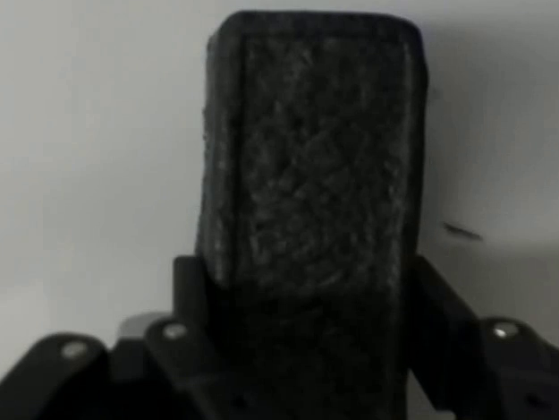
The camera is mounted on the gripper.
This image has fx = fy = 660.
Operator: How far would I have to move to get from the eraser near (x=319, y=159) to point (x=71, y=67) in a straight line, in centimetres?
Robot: 8.1 cm
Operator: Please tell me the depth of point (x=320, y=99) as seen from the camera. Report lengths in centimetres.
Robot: 14.8 cm
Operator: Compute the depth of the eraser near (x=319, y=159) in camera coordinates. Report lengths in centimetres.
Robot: 14.8 cm
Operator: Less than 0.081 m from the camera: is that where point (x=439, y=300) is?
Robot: no
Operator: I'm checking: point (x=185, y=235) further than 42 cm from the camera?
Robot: no
